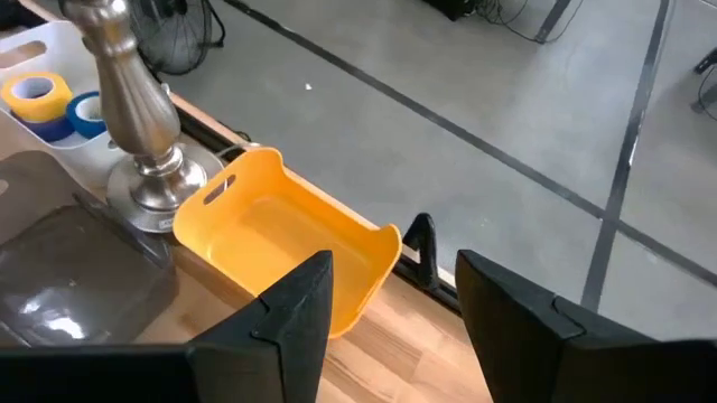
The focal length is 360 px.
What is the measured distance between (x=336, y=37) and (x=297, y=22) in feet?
0.84

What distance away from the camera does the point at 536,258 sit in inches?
61.82

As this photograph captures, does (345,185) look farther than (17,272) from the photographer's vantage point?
Yes

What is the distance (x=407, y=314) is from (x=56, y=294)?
36.4 centimetres

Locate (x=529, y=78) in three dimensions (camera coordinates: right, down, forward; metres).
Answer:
(1.062, -0.800, 2.347)

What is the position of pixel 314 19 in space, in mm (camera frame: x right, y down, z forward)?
(-321, -1129, 2234)

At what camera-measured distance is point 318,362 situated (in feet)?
0.29

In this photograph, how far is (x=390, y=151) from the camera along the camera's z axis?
1.75 meters

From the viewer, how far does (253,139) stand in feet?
5.34

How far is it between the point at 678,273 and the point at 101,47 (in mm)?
2217

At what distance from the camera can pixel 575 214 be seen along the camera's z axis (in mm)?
1758

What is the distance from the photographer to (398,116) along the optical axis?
1894 millimetres

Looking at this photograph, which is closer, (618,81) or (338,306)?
(338,306)

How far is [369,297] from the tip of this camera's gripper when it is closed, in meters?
0.25

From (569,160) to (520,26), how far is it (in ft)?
4.14

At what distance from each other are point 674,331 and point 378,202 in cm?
134.7

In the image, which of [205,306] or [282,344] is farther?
[205,306]

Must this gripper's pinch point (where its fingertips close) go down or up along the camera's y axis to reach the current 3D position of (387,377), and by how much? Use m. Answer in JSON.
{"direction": "down", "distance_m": 0.166}

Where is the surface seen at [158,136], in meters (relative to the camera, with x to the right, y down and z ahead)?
(-0.191, -0.061, 0.331)

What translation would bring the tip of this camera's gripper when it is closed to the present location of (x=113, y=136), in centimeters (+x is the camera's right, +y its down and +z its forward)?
(-23.5, -7.7, 21.1)

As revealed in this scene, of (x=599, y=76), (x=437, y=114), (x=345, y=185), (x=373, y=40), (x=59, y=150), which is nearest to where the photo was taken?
(x=59, y=150)

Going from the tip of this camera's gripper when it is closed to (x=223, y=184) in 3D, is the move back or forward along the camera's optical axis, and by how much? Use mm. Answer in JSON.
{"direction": "forward", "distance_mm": 281}

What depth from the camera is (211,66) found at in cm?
181.9

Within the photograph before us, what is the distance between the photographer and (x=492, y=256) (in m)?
1.53

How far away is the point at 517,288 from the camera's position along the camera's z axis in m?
0.08

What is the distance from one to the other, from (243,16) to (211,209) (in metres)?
2.11

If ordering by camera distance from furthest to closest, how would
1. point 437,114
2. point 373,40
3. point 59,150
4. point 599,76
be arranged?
point 599,76 → point 373,40 → point 437,114 → point 59,150
